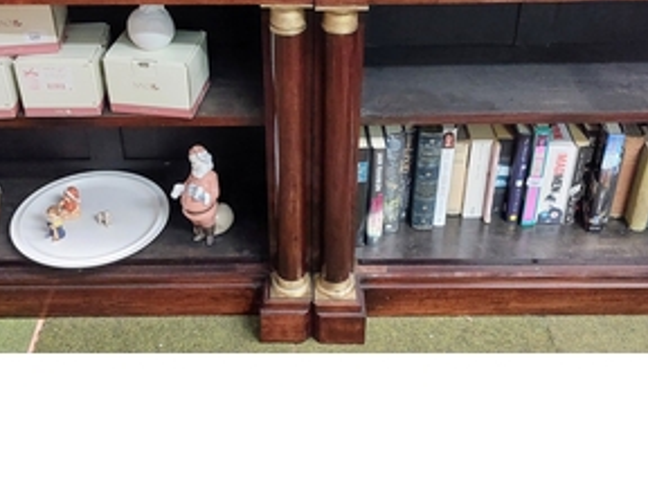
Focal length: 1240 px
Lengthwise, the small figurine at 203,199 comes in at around 0.2 m.
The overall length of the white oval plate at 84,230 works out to 0.3 m.
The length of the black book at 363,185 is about 0.2 m.
